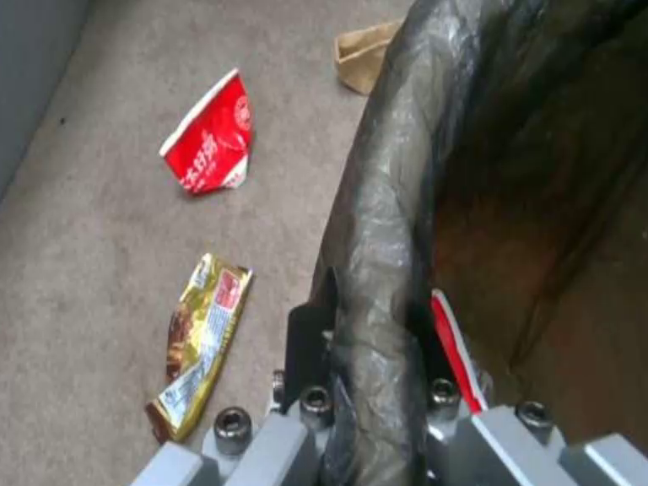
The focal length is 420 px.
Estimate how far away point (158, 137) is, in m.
0.681
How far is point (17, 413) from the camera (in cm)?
43.9
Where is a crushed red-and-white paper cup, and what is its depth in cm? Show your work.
Pixel: (207, 149)
Opposite edges: (180, 182), (250, 112)
Apparent span = √((250 - 180)² + (182 - 112)²) = 99 px
Real span ≈ 14.5 cm
Depth = focal length × real span / apparent span = 420 × 14.5 / 99 = 61.5 cm
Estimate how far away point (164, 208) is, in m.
0.605
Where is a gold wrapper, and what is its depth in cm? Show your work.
Pixel: (204, 320)
Opposite edges: (168, 341), (222, 361)
Apparent span = √((222 - 168)² + (361 - 341)²) = 58 px
Real span ≈ 6.4 cm
Depth = focal length × real span / apparent span = 420 × 6.4 / 58 = 46.3 cm
